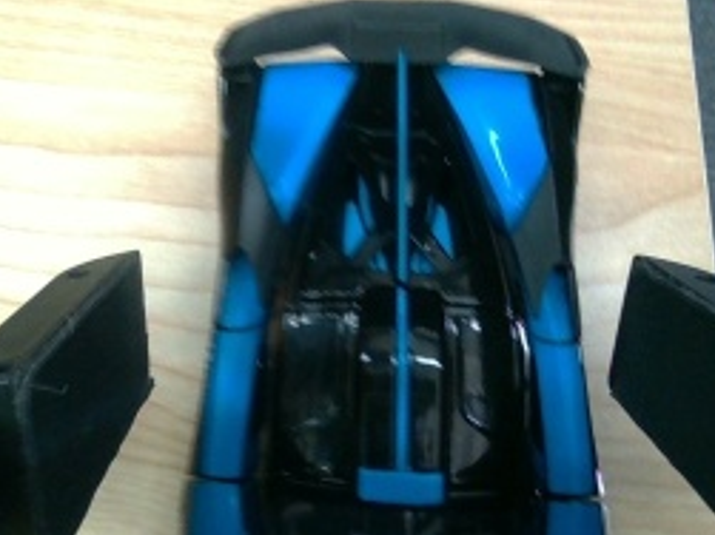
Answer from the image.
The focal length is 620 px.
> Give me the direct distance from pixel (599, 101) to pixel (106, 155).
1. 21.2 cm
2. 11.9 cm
2
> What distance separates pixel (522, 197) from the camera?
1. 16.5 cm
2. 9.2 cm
2
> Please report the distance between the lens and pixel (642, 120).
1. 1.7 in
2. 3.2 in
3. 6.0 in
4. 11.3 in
3
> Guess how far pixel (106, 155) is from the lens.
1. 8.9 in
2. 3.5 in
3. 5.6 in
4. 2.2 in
3
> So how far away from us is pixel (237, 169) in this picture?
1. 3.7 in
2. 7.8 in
1
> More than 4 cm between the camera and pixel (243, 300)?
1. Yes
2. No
1
